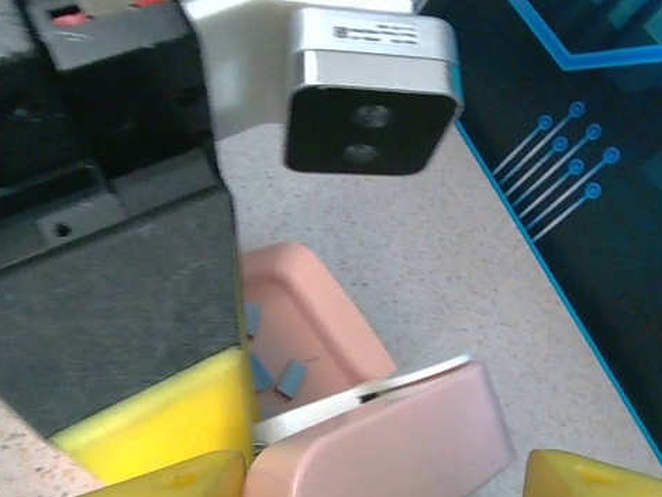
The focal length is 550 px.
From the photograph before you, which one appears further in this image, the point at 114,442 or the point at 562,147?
the point at 562,147

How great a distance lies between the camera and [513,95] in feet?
2.327

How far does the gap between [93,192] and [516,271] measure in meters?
0.537

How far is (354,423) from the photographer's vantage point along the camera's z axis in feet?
0.294

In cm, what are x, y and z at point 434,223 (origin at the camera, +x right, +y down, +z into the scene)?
(10.8, -2.6, 56.8)

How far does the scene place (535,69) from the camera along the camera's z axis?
682mm

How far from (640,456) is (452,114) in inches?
19.96

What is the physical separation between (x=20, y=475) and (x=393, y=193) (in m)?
0.400

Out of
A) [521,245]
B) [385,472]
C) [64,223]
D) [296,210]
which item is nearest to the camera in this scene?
[385,472]

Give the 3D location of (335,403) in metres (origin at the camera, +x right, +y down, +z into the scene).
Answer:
(0.001, 0.036, 0.127)

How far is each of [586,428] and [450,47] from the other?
1.517 feet

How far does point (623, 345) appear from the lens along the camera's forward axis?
1.897ft

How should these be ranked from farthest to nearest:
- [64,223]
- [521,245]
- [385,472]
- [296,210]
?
[521,245] > [296,210] > [64,223] > [385,472]

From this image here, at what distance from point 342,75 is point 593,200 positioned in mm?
573

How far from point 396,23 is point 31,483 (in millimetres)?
264

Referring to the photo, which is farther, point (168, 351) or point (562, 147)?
point (562, 147)

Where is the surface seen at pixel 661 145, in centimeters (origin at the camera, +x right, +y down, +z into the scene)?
(34.6, -10.8, 55.3)

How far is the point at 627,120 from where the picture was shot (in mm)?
584

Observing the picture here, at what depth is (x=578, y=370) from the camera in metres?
0.532

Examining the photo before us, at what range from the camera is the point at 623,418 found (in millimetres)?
521

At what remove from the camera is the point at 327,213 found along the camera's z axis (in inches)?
19.47

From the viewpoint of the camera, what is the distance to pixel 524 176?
2.270 feet

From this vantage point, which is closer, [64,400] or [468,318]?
[64,400]
